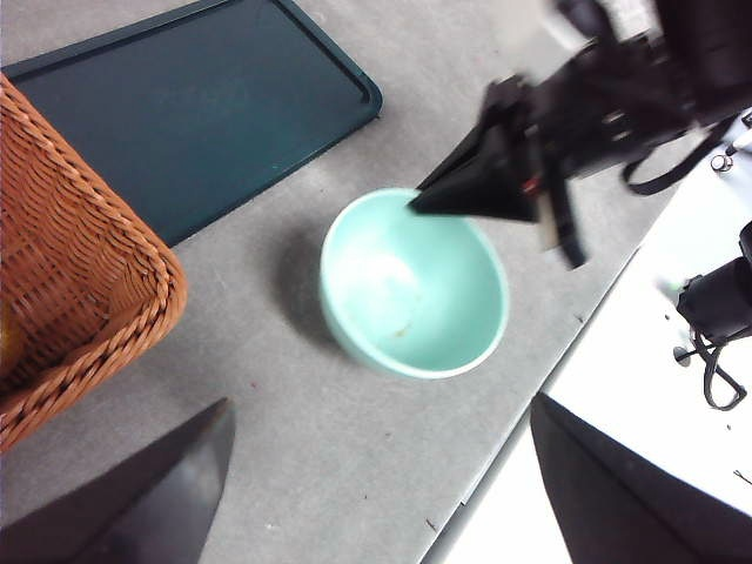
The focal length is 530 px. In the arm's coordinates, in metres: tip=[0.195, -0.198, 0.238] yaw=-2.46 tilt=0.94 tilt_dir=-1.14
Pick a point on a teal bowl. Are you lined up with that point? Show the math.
Teal bowl: at (411, 289)
Spot straight below the gripper: (266, 528)
Error right in the image ≈ 0.087 m
Error up in the image ≈ 0.161 m
Image right, in the arm's axes = (cos(yaw), sin(yaw)) = (cos(-2.46), sin(-2.46)) = (-0.777, -0.630)
Image up, in the arm's axes = (-sin(yaw), cos(yaw)) = (0.630, -0.777)
Move = error right × image right + error up × image up = 0.087 × (-0.777, -0.630) + 0.161 × (0.630, -0.777) = (0.034, -0.180) m
Target = tip + move = (0.195, -0.198) + (0.034, -0.180) = (0.229, -0.378) m
Distance to move = √(0.034² + (-0.180)²) = 0.183 m
Lined up (within 0.02 m)? 0.183 ≥ 0.02, so no
